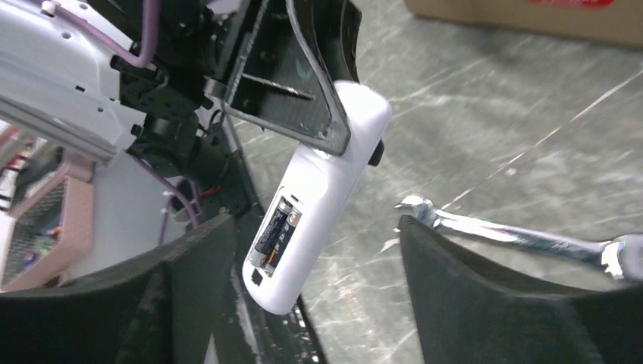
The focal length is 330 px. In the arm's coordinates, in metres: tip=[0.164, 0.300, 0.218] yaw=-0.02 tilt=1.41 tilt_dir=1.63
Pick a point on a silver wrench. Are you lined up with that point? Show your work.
Silver wrench: pixel (615, 254)
Where the gripper would land if it went straight down: (420, 298)
Error right in the image ~ 0.156 m
Error up in the image ~ 0.019 m
Image right, in the arm's axes = (cos(yaw), sin(yaw)) = (cos(-0.02), sin(-0.02)) = (1.000, -0.020)
Image up, in the arm's axes = (-sin(yaw), cos(yaw)) = (0.020, 1.000)
Move = error right * image right + error up * image up = 0.156 * (1.000, -0.020) + 0.019 * (0.020, 1.000) = (0.156, 0.016) m
Target = tip + move = (0.164, 0.300) + (0.156, 0.016) = (0.320, 0.316) m
Length of the move = sqrt(0.156**2 + 0.016**2) = 0.157 m
Lined up (within 0.02 m)? 0.157 >= 0.02, so no
